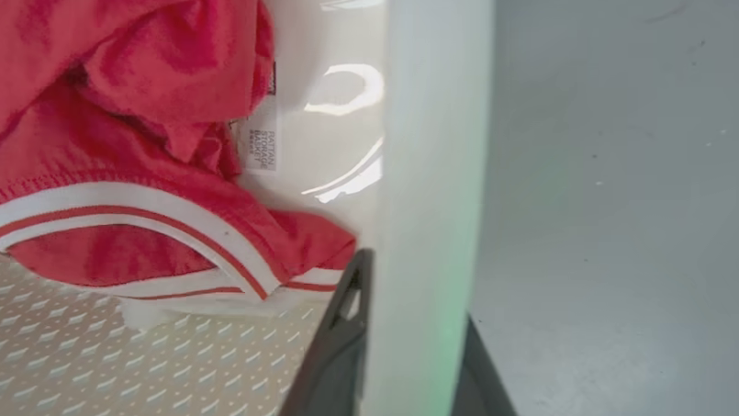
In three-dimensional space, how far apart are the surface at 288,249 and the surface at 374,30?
0.115 metres.
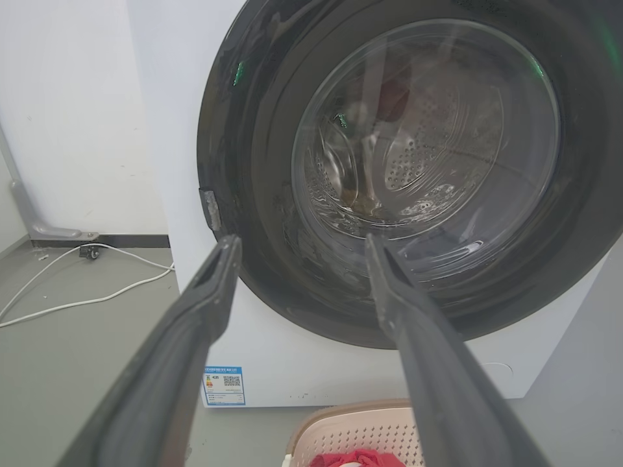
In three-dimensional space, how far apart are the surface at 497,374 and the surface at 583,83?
0.477 metres.
